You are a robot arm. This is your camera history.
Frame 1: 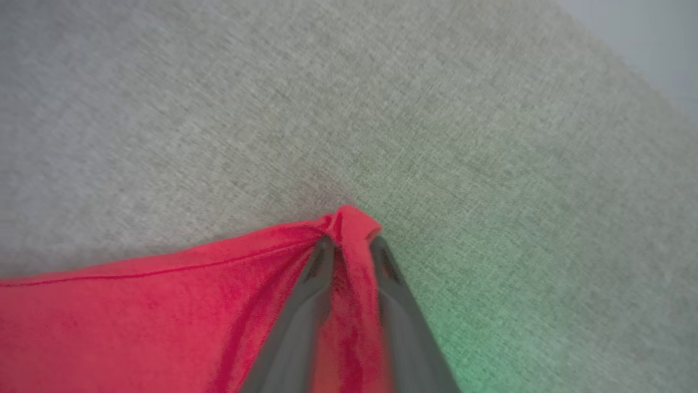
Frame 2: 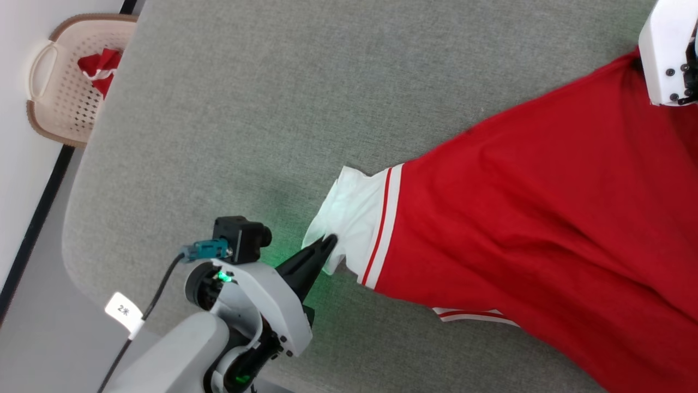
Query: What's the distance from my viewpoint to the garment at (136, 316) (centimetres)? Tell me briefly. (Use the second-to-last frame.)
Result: Close to 8.5 centimeters.
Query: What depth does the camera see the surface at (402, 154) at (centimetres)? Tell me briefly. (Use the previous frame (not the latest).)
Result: Approximately 10.2 centimeters.
